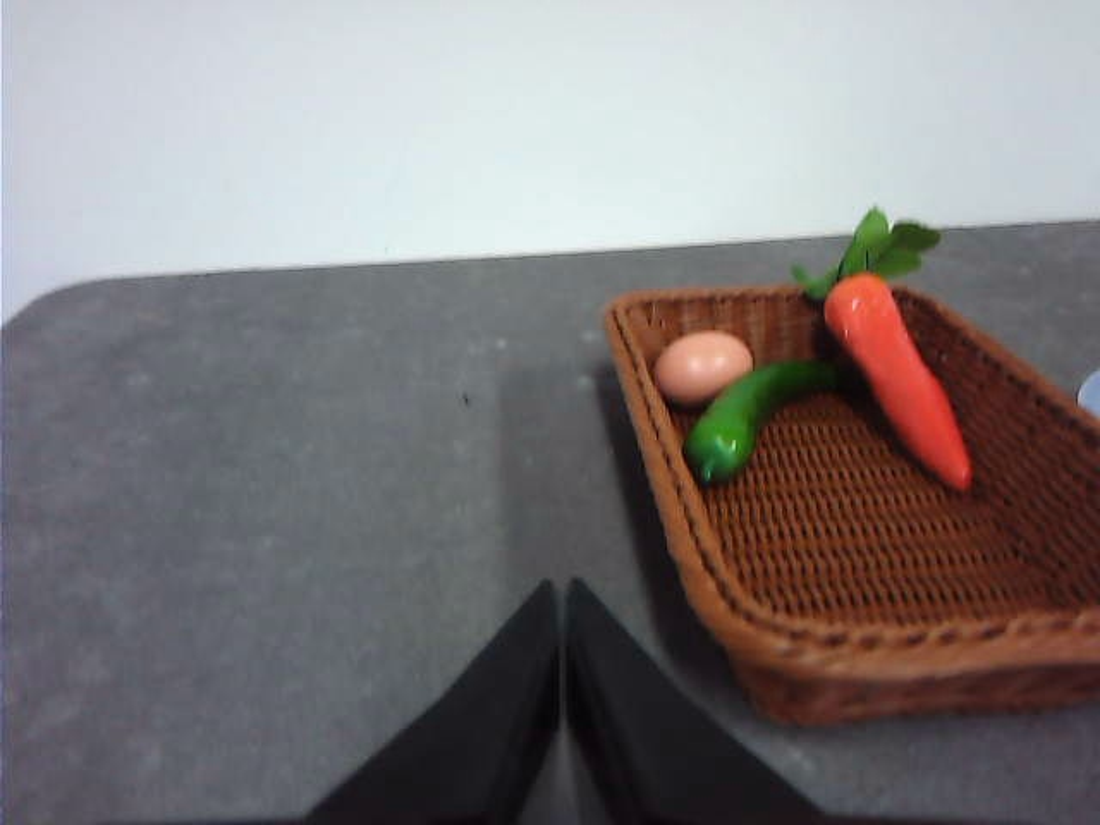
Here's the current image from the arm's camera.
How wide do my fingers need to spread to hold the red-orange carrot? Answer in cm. Approximately 2.9 cm.
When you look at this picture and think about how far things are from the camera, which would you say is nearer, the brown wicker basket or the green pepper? The brown wicker basket.
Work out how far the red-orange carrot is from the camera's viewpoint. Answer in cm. Approximately 42.5 cm.
